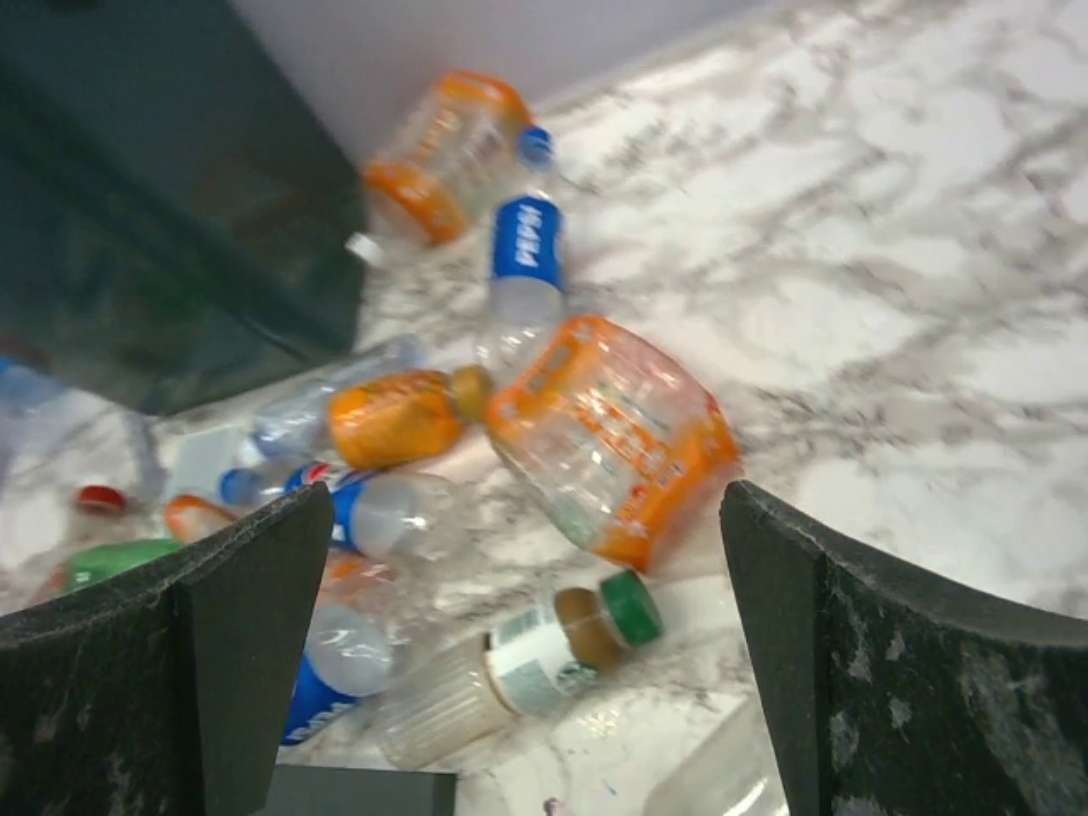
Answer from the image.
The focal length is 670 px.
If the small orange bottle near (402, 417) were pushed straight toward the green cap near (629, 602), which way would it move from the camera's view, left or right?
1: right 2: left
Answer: 1
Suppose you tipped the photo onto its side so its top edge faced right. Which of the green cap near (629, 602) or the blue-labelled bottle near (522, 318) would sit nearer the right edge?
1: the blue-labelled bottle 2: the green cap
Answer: 1
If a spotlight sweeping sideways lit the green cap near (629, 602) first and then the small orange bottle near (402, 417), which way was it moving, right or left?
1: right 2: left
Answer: 2
